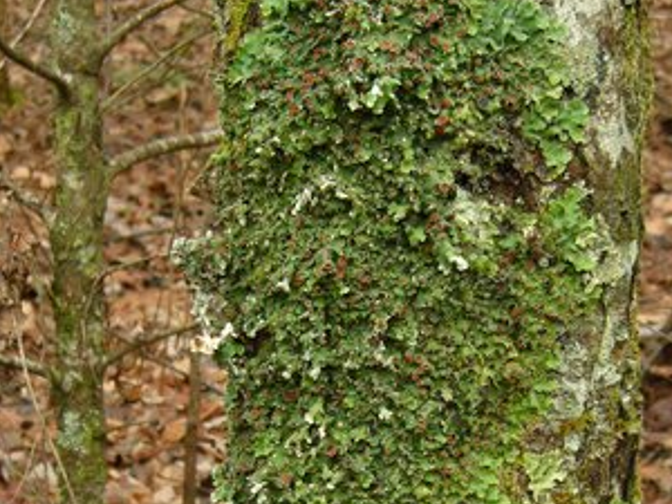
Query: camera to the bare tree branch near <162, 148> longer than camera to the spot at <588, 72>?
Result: Yep
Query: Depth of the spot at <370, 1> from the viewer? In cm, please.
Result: About 51 centimetres
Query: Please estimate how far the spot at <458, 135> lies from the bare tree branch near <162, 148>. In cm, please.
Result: About 27 centimetres
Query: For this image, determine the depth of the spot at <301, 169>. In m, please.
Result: About 0.52 metres
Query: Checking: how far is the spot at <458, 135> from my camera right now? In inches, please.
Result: About 20 inches
